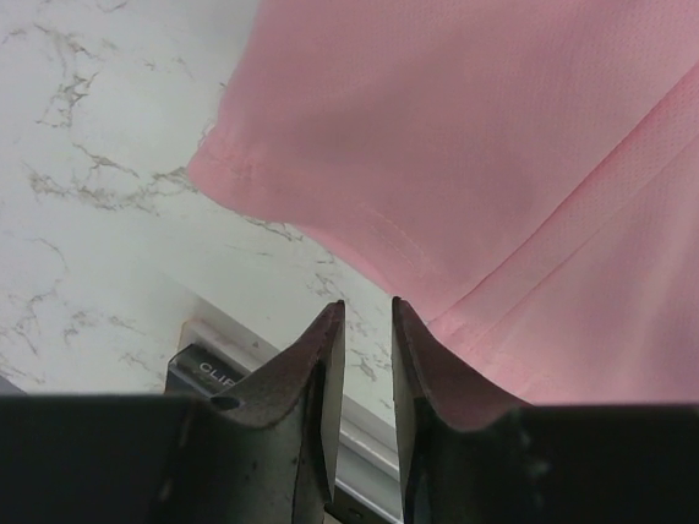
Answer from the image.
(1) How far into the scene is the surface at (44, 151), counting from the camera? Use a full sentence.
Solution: The surface at (44, 151) has a depth from the camera of 24.2 cm.
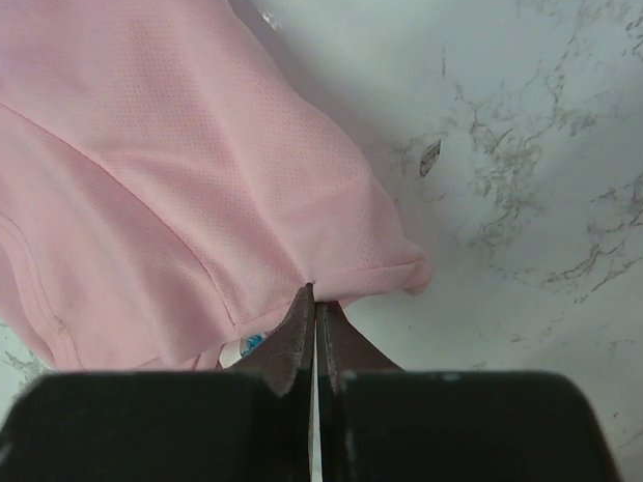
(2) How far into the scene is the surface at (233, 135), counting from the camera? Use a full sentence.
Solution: The surface at (233, 135) has a depth from the camera of 15.3 cm.
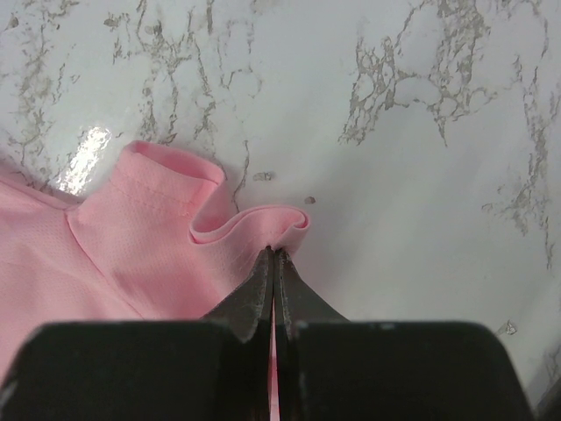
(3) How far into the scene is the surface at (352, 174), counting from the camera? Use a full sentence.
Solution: The surface at (352, 174) has a depth from the camera of 17.1 cm.
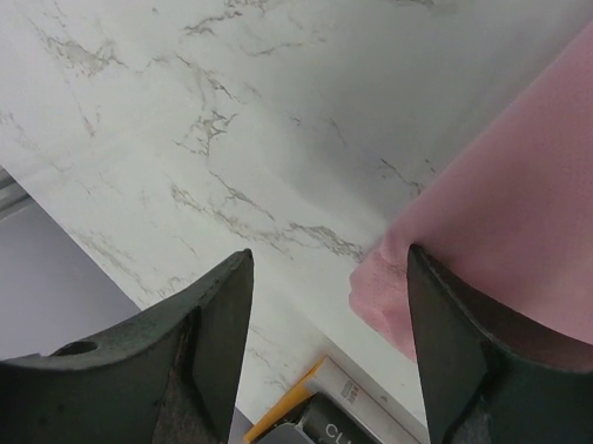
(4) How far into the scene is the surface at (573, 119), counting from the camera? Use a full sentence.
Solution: The surface at (573, 119) has a depth from the camera of 9.1 cm.
